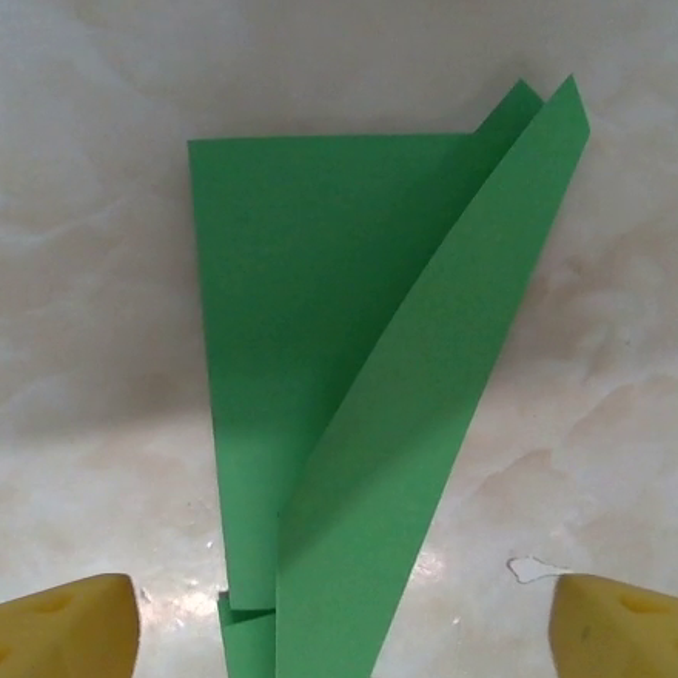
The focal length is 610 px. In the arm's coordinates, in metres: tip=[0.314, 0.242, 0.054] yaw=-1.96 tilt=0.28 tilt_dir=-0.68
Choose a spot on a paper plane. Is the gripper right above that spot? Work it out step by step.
Paper plane: pixel (359, 385)
Spot straight below the gripper: (334, 534)
Gap right in the picture ≈ 0.004 m
Gap up in the picture ≈ 0.030 m
Picture right, in the arm's axes = (cos(yaw), sin(yaw)) = (cos(-1.96), sin(-1.96)) = (-0.379, -0.925)
Picture up, in the arm's axes = (-sin(yaw), cos(yaw)) = (0.925, -0.379)
Move = gap right * picture right + gap up * picture up = 0.004 * (-0.379, -0.925) + 0.030 * (0.925, -0.379) = (0.026, -0.015) m
Target = tip + move = (0.314, 0.242) + (0.026, -0.015) = (0.340, 0.227) m
Distance to move = sqrt(0.026^2 + (-0.015)^2) = 0.030 m
Lined up (within 0.02 m)? 0.030 >= 0.02, so no
